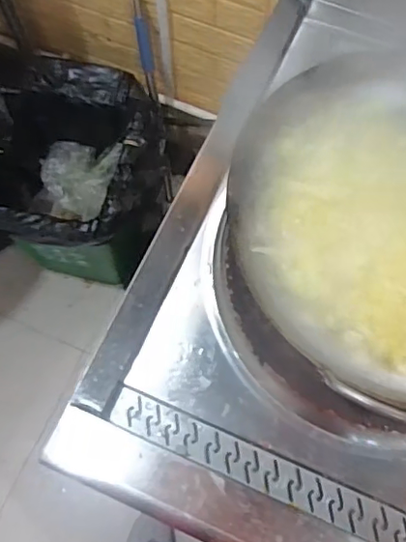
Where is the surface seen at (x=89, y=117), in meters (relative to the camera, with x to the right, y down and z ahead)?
(-0.235, -0.324, 1.195)

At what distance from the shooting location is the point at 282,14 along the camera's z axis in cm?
81.7

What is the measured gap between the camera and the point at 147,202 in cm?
108.9

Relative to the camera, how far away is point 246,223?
586mm

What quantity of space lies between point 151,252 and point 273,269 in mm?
179

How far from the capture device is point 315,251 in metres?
0.60

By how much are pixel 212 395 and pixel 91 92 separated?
0.73 m

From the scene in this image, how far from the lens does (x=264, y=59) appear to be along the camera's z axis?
2.594 ft

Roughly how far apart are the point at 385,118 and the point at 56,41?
0.81 meters

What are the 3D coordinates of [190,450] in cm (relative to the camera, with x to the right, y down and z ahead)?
(-1.2, 20.5, 65.5)

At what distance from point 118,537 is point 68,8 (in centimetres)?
110.6

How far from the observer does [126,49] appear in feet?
4.01

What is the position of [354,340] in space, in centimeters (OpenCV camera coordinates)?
(15.2, 6.8, 56.1)

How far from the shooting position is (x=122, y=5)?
1.08 metres

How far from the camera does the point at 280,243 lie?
23.43 inches

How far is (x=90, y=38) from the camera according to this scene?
1209 mm
